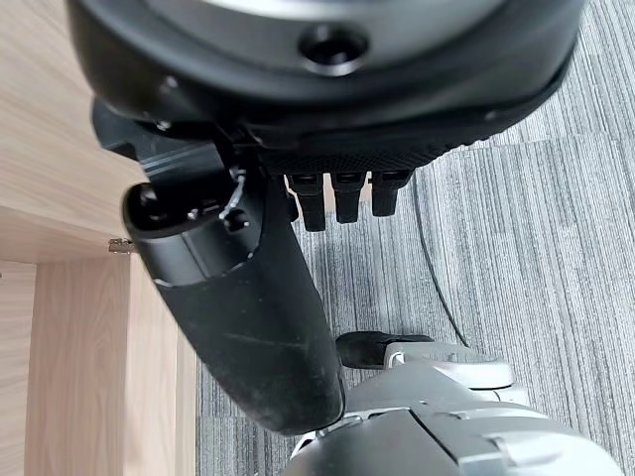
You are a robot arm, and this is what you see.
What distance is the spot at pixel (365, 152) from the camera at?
60 mm
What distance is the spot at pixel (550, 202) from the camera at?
522 mm
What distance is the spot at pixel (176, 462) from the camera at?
418 mm
